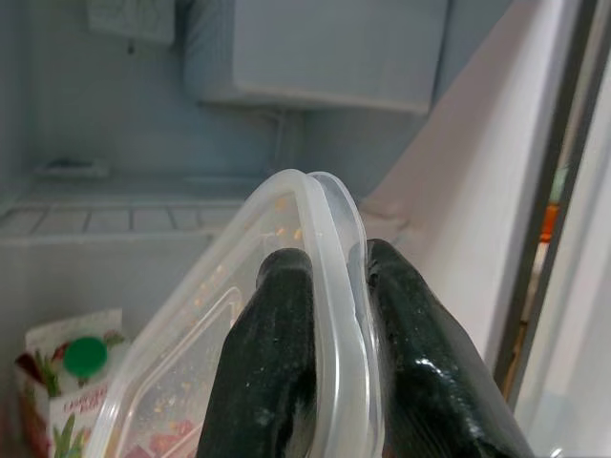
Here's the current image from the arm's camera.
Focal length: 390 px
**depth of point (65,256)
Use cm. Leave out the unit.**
26.6

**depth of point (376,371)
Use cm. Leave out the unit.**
6.9

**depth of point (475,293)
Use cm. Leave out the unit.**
31.3

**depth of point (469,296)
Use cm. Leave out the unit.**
31.8

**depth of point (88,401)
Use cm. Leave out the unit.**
28.3

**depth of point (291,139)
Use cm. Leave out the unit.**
55.8

